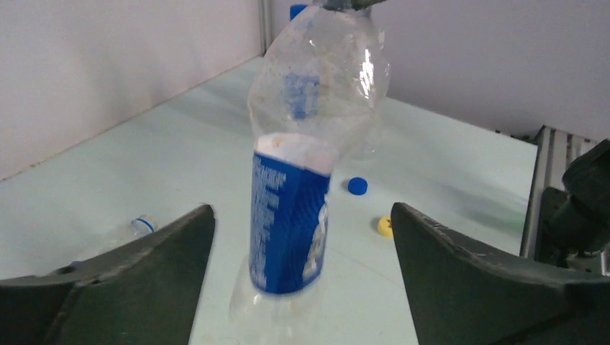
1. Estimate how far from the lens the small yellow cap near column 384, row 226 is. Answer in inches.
17
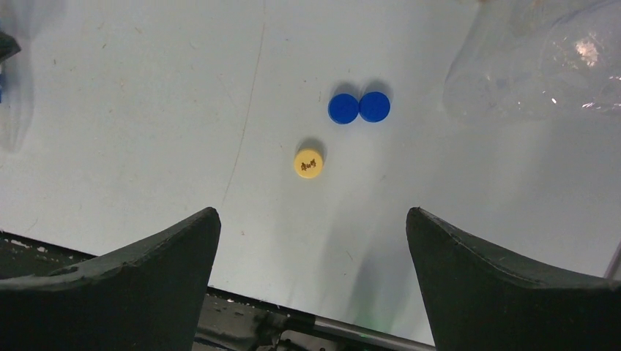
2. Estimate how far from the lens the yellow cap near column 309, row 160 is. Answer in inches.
12
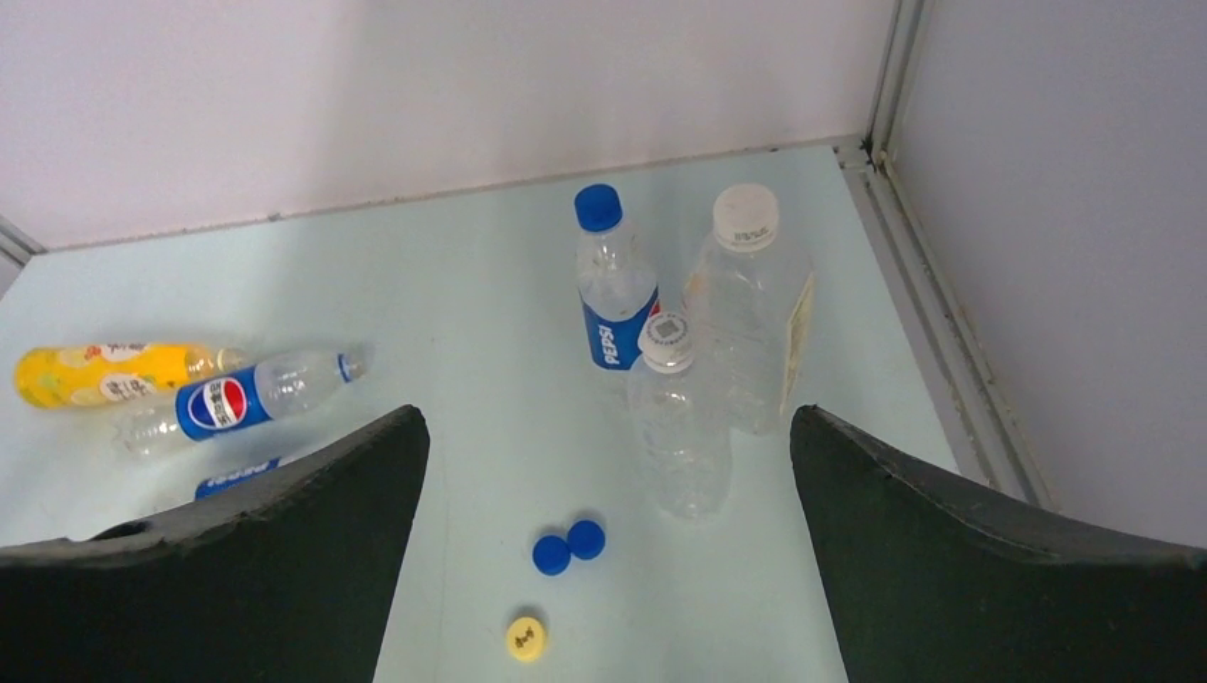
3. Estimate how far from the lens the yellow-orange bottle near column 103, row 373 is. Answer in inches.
24
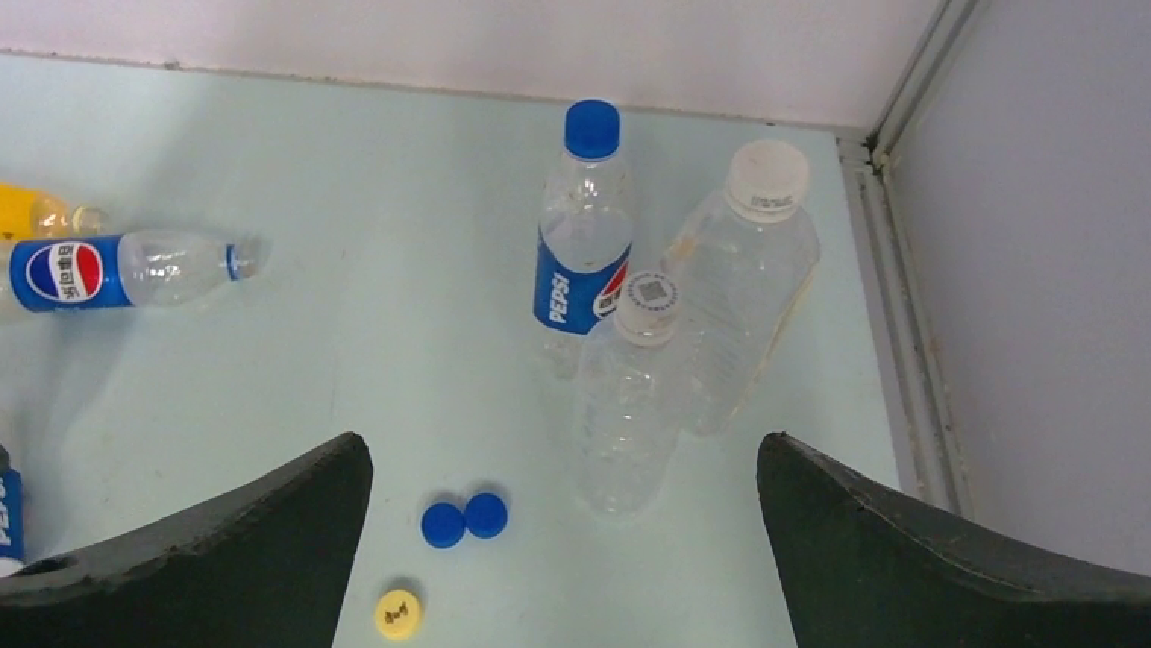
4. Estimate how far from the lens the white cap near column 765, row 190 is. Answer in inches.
13
